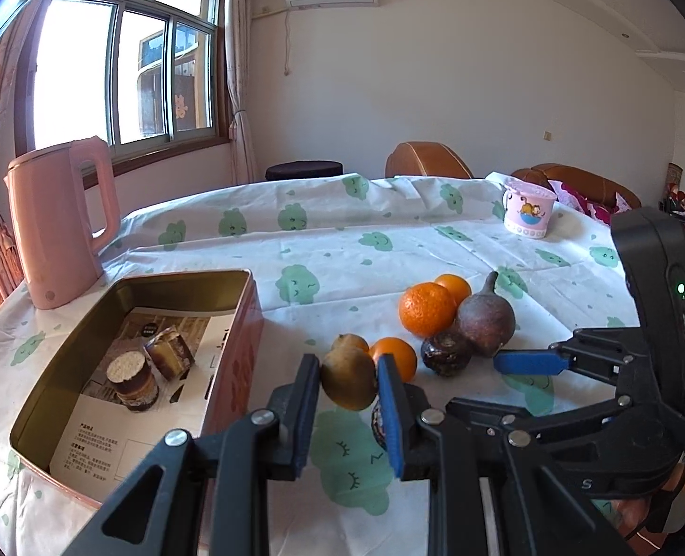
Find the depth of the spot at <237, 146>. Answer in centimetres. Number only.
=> 206
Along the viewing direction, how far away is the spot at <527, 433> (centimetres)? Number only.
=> 6
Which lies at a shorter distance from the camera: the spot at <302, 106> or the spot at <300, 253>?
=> spot at <300, 253>
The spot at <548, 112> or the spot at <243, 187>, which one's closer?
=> spot at <243, 187>
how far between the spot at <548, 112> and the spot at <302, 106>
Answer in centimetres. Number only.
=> 237
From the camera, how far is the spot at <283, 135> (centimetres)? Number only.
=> 229
